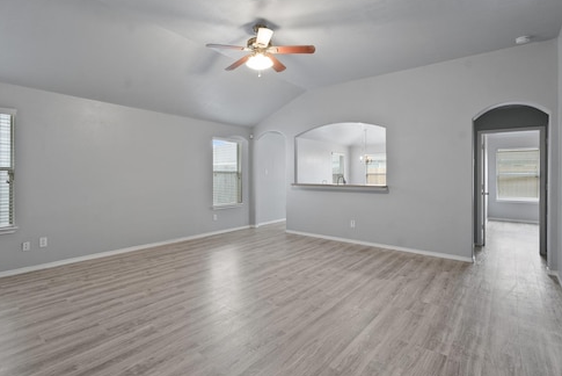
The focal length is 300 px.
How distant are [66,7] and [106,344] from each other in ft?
10.6

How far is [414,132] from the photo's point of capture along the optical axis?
16.8 feet

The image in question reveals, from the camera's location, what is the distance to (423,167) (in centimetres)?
507

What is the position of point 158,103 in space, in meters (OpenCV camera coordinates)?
(-2.16, -1.47, 5.02)

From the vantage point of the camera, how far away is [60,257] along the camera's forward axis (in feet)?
13.5

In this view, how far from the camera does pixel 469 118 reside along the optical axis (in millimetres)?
4667

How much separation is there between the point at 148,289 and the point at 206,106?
3564 mm

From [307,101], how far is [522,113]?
3612 mm

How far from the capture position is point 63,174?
4.07 m

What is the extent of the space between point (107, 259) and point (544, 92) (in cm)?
644

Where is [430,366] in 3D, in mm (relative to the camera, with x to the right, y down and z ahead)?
(977, 1181, 2205)

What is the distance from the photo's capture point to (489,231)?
7375mm

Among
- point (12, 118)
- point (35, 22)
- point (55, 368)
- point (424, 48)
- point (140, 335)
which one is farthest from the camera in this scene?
point (424, 48)

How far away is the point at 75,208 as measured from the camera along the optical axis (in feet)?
13.9

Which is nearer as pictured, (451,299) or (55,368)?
(55,368)

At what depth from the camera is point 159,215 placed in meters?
5.40

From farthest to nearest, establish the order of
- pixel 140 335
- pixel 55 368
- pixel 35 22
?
pixel 35 22
pixel 140 335
pixel 55 368

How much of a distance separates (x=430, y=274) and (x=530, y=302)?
0.97m

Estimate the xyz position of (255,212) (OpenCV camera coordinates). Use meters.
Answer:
(-0.67, 0.60, 7.44)

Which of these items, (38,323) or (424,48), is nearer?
(38,323)

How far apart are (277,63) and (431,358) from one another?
3166mm

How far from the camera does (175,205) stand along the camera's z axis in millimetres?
5681

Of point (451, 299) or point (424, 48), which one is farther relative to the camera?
point (424, 48)
